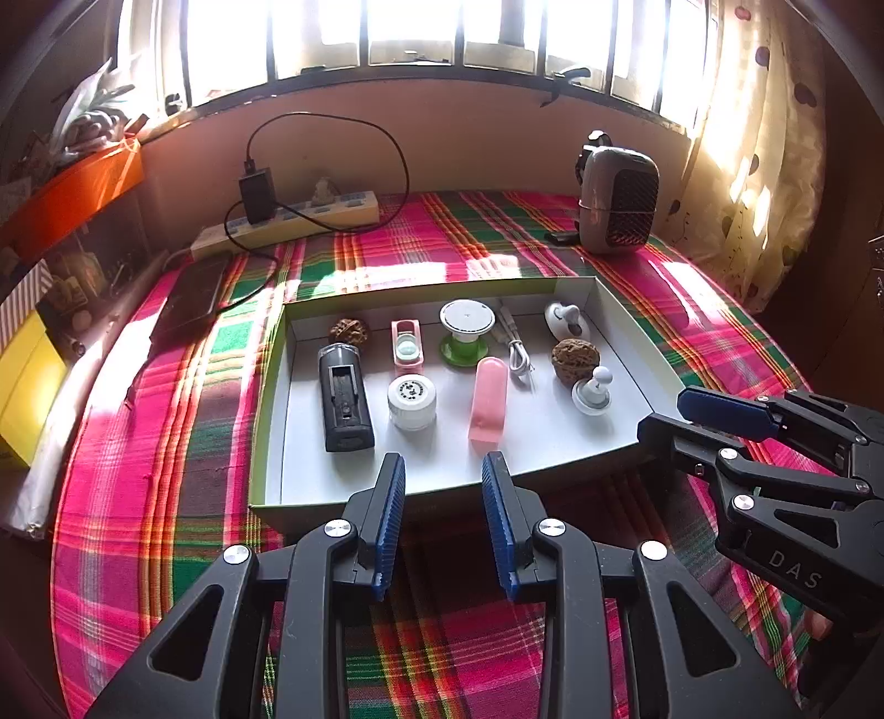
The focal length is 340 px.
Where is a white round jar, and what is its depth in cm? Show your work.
Position in the image: (411, 400)
Edges: (411, 374), (411, 432)
Apparent span = 432 - 374 = 58 px
True span ~ 3.3 cm
Distance from the camera = focal length * true span / apparent span = 340 * 3.3 / 58 = 19.3 cm
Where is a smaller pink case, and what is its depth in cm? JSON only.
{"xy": [407, 345], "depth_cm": 20.5}
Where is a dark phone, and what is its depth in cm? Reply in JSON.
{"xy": [193, 298], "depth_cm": 26.7}
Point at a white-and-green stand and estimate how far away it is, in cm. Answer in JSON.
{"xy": [466, 331], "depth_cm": 20.2}
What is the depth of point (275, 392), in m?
0.181
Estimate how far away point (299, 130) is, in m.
0.372
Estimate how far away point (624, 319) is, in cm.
22.4
